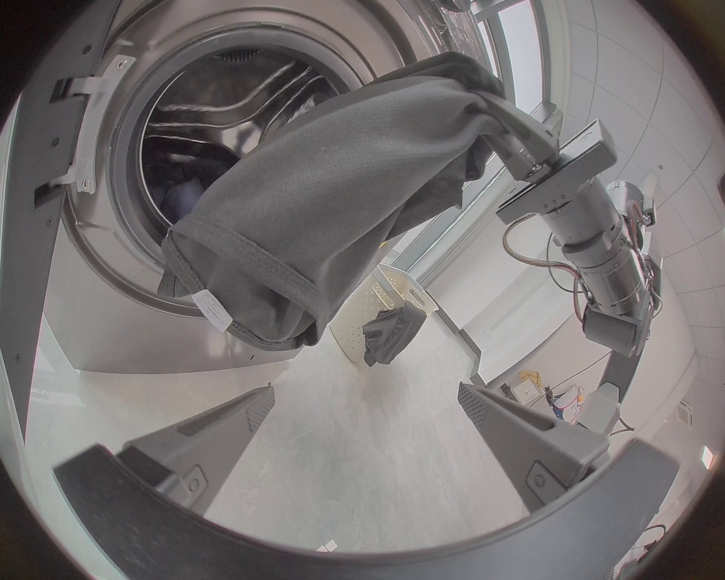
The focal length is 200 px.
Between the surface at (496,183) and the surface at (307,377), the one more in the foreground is the surface at (307,377).
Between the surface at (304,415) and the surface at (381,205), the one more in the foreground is the surface at (381,205).
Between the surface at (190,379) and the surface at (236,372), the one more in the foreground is the surface at (190,379).
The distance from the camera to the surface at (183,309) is 232mm.
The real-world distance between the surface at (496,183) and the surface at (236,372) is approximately 2502mm.
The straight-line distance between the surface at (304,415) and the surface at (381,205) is 580mm.
